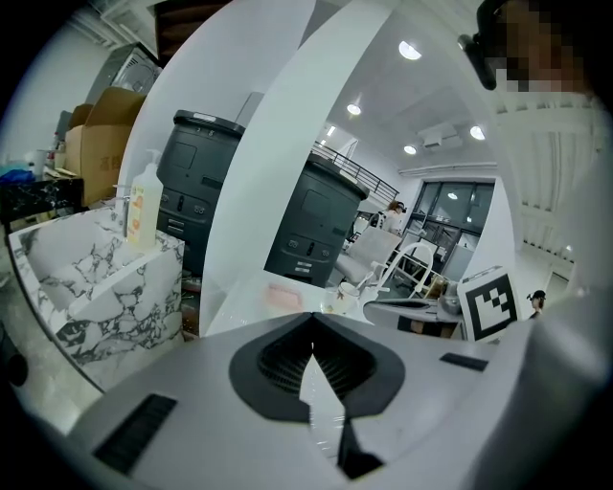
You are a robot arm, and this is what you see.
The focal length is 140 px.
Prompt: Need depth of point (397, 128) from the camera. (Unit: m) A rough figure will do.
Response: About 3.95 meters.

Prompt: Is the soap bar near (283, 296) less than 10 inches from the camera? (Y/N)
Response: N.

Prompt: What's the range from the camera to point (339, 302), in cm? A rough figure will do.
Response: About 47 centimeters.

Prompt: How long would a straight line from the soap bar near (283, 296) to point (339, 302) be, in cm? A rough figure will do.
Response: About 19 centimeters.

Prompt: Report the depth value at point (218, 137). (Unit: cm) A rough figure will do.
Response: About 57 centimeters.

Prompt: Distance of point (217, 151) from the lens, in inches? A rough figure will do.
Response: About 23 inches.

